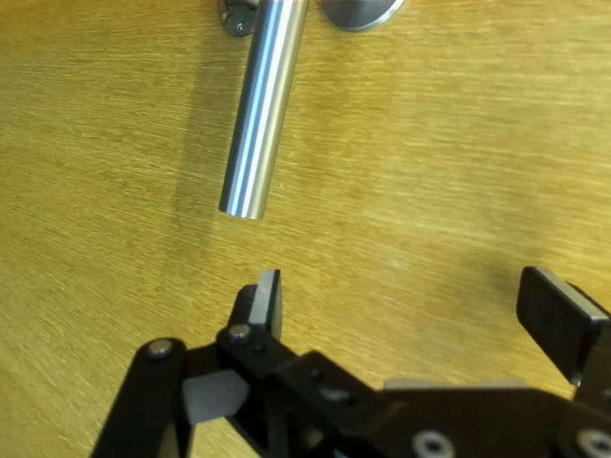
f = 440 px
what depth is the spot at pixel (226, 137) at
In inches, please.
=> 10.3
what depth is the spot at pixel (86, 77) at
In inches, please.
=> 14.5
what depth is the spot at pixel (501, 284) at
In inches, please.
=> 6.5
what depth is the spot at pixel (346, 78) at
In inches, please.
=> 8.3
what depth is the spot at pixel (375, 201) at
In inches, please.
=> 7.9
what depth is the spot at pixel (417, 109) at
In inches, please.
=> 7.4
